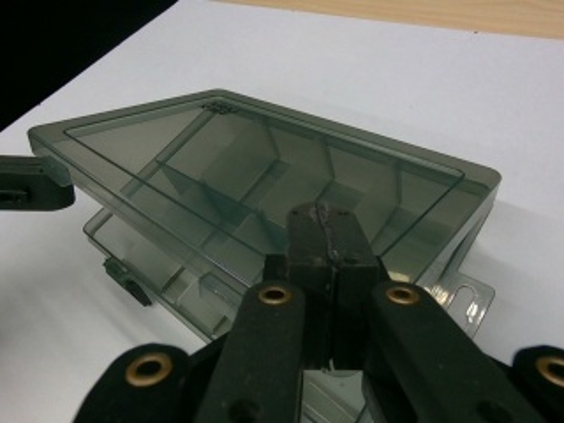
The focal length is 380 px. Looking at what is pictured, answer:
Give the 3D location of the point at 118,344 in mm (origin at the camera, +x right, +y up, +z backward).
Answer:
(-98, -80, -229)

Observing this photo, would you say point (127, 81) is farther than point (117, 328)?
Yes

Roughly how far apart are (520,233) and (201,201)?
16.8cm

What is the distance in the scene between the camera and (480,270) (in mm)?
198

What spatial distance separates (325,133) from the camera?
0.230m

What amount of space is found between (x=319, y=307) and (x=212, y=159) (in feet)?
0.498

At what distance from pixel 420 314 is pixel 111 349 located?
0.709ft

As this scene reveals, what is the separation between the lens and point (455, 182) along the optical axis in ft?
0.605

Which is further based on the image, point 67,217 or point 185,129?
point 67,217

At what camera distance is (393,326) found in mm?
62

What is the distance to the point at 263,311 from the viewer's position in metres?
0.065

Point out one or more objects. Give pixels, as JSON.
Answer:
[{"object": "dividers", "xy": [265, 189]}]

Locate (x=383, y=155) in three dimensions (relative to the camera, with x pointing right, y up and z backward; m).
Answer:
(0.056, 0.030, -0.209)

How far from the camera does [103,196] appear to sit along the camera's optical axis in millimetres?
168

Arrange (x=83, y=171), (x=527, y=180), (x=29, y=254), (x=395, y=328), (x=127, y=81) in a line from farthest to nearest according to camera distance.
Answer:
(x=127, y=81), (x=29, y=254), (x=527, y=180), (x=83, y=171), (x=395, y=328)

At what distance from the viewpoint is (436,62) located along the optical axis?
0.307 metres

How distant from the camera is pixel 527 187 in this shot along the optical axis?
0.219 meters

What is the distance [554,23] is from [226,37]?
12.45 inches
